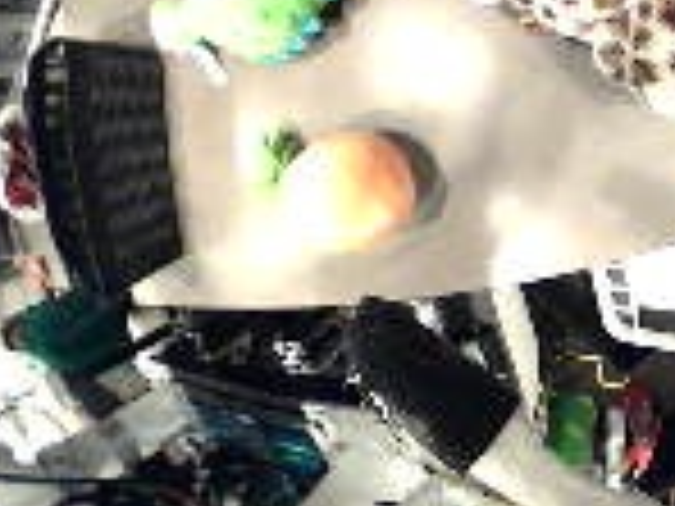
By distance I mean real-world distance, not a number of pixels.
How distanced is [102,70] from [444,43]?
1.294 feet

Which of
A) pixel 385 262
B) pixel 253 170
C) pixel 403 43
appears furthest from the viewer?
pixel 253 170

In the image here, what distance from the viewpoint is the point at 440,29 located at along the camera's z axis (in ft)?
0.654

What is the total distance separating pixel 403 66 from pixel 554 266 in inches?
7.53

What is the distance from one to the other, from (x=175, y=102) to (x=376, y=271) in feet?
1.117

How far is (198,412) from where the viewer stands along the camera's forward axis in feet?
2.017

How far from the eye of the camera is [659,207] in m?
0.171

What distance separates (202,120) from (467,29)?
1.070 feet

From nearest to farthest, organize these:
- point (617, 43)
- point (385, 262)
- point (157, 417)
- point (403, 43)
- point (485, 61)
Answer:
1. point (617, 43)
2. point (485, 61)
3. point (403, 43)
4. point (385, 262)
5. point (157, 417)

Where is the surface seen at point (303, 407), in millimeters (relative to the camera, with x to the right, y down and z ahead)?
(-38, 173, 381)

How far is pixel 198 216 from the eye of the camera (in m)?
0.464

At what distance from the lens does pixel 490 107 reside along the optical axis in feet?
0.678

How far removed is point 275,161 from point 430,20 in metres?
0.175

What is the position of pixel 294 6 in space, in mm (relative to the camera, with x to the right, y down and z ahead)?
(-36, -174, 202)

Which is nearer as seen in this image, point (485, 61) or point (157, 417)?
point (485, 61)

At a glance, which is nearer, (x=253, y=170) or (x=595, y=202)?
(x=595, y=202)

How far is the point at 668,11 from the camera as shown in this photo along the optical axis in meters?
0.080

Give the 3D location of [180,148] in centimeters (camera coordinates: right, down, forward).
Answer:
(-21.9, -13.2, 43.4)

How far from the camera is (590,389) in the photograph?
92.2 cm

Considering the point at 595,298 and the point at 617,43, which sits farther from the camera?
the point at 595,298

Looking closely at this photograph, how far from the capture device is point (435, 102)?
0.227 m

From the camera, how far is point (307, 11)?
0.208 meters

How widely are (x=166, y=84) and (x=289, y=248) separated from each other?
28.7 centimetres
